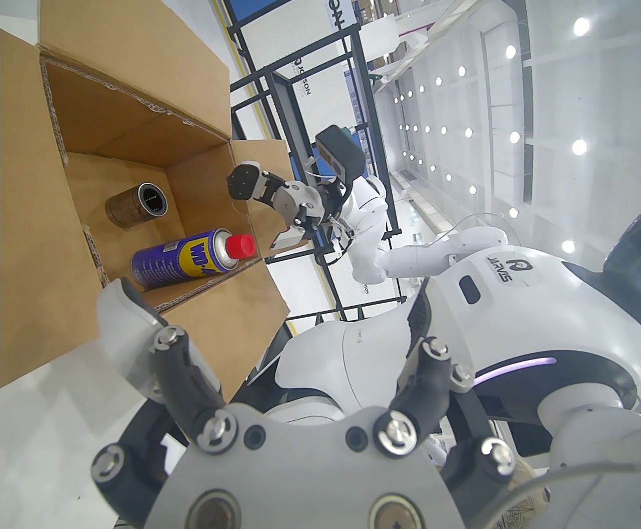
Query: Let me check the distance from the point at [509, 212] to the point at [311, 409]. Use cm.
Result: 513
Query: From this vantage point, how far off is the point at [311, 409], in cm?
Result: 50
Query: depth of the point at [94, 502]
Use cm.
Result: 25
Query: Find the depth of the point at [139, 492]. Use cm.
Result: 5
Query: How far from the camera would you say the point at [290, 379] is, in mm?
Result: 556
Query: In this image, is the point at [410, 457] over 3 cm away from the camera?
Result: Yes.
